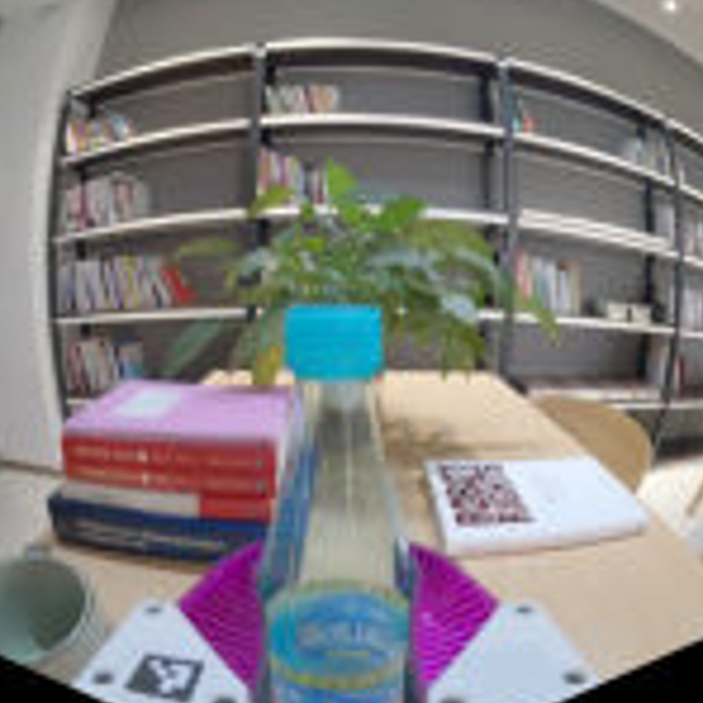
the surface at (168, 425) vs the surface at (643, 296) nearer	The surface at (168, 425).
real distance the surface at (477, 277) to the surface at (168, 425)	0.38 metres.
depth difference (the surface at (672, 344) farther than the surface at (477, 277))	1.27 metres.
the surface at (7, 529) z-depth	1.21 metres.
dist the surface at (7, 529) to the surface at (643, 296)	3.53 metres.
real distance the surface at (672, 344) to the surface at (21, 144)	3.59 metres.
